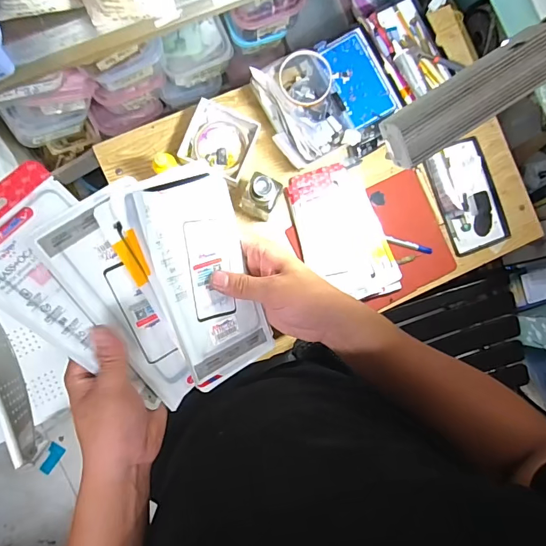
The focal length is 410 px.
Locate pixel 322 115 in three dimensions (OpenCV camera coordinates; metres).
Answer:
(0.081, -0.252, 0.674)

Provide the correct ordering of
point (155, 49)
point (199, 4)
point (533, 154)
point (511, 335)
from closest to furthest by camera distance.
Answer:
point (199, 4) < point (155, 49) < point (511, 335) < point (533, 154)

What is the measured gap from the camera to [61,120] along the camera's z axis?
74.3 cm

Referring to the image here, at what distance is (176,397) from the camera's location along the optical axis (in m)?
0.386

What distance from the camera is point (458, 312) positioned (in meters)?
1.130

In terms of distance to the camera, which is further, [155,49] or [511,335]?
[511,335]

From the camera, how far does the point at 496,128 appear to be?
2.354 ft

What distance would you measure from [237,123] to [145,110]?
22.8 cm

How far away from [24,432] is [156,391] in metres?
0.445

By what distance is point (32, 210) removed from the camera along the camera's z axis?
314mm

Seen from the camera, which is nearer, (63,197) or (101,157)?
(63,197)

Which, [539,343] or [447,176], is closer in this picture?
[447,176]

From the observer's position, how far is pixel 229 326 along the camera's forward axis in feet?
1.319

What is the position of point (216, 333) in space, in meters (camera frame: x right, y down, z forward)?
(-0.054, 0.058, 0.394)

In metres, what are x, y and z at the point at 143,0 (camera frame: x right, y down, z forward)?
(-0.130, -0.276, 0.440)

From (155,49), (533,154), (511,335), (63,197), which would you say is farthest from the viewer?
(533,154)

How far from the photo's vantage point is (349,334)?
38.5 cm

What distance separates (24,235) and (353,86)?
0.571 m

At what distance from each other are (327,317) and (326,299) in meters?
0.020

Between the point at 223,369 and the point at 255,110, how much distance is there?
47.1 cm

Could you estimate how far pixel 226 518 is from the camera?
432 mm

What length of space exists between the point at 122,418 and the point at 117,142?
1.679ft

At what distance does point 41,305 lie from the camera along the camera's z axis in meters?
0.323
